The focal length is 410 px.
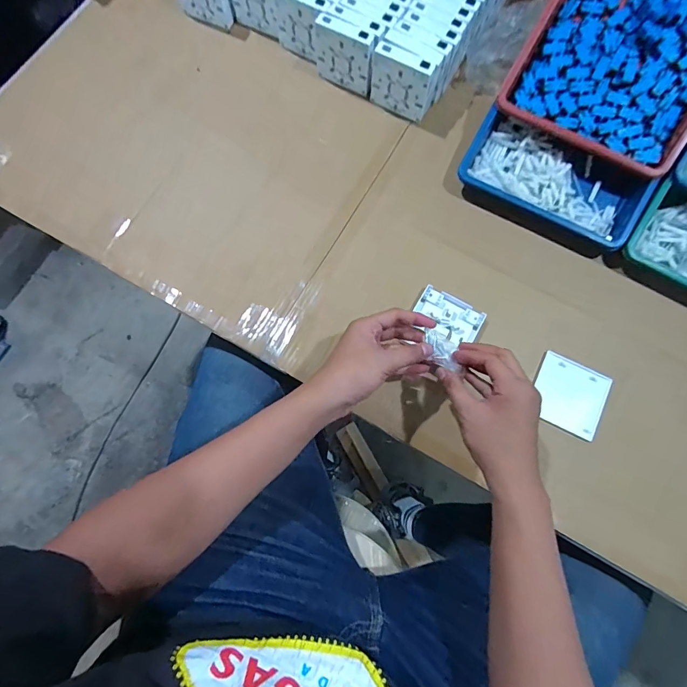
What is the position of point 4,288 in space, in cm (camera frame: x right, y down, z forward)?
(-111.0, -18.1, 134.9)

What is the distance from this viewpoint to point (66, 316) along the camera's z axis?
130.2cm

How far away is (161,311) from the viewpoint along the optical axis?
4.272 ft

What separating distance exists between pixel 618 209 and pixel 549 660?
1.745ft

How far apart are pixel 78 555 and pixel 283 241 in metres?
0.42

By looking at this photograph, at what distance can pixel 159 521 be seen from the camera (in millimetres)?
351

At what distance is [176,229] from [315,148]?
231 millimetres

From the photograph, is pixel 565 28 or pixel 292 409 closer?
pixel 292 409

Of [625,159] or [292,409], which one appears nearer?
[292,409]

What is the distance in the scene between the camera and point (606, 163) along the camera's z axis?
0.56 m

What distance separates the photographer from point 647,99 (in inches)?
20.66

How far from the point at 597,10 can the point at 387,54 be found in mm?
273

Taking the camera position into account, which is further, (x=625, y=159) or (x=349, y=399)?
(x=625, y=159)

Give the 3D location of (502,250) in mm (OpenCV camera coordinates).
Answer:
(221, -129, 572)

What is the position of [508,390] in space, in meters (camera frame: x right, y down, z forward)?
(0.157, 0.044, 0.393)

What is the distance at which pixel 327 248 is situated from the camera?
1.878 feet

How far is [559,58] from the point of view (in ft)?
1.78

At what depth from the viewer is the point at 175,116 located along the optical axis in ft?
2.08

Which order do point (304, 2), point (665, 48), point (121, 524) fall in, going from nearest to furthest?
point (121, 524)
point (665, 48)
point (304, 2)

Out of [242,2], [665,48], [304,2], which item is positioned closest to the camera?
[665,48]

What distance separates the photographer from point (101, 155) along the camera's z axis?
0.62 m

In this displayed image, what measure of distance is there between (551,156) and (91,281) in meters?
1.32

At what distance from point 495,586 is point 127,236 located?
61.4 cm
